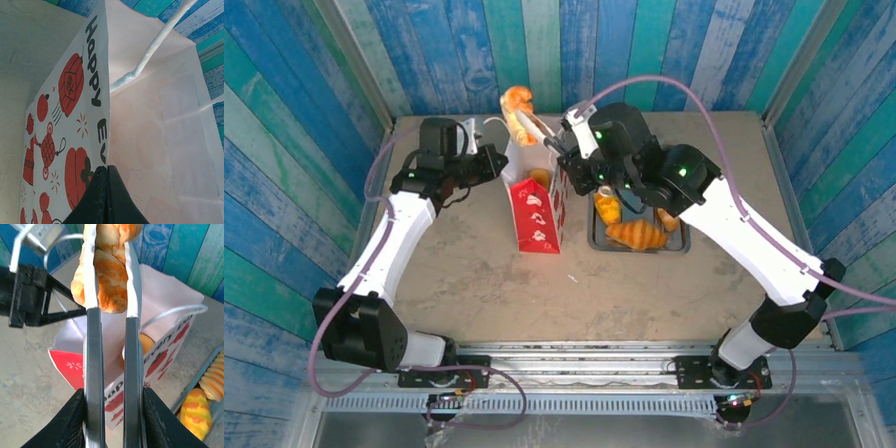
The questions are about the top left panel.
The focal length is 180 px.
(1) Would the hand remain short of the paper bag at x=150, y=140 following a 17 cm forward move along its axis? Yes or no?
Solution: no
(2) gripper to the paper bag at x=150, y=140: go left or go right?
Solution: right
